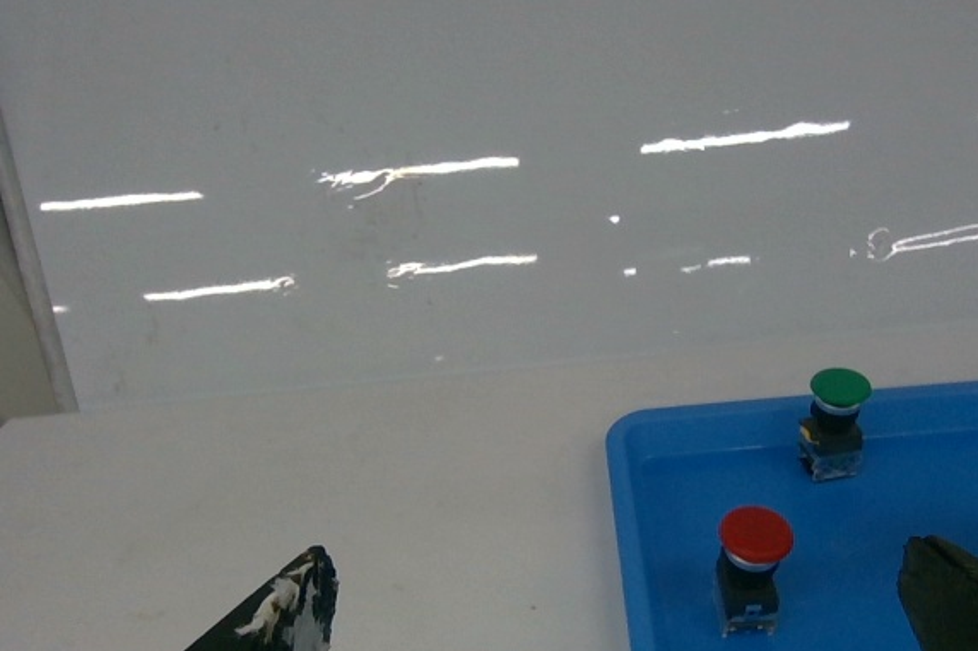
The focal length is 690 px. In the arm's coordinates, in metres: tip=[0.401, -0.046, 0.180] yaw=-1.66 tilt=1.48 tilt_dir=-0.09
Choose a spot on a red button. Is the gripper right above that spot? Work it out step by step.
Red button: pixel (754, 533)
Spot straight below the gripper: below the image
Offset right in the image ≈ 0.080 m
Offset up in the image ≈ 0.185 m
Image right, in the arm's axes = (cos(yaw), sin(yaw)) = (cos(-1.66), sin(-1.66)) = (-0.089, -0.996)
Image up, in the arm's axes = (-sin(yaw), cos(yaw)) = (0.996, -0.089)
Move = offset right × image right + offset up × image up = 0.080 × (-0.089, -0.996) + 0.185 × (0.996, -0.089) = (0.177, -0.096) m
Target = tip + move = (0.401, -0.046) + (0.177, -0.096) = (0.578, -0.142) m
Distance to move = √(0.177² + (-0.096)²) = 0.201 m
Lined up (within 0.02 m)? 0.201 ≥ 0.02, so no
